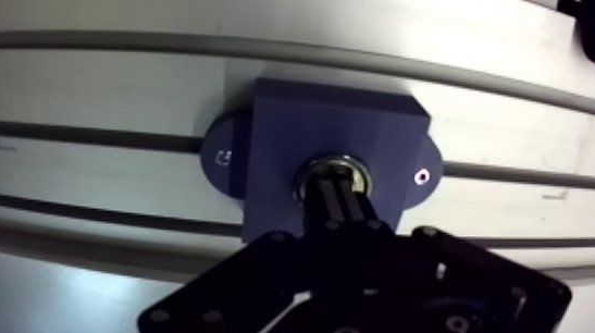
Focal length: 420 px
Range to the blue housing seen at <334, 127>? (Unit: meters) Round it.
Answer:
Its depth is about 0.17 meters.
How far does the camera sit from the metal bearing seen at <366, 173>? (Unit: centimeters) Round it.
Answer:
18 centimeters from the camera.
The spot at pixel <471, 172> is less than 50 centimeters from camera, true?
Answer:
Yes.
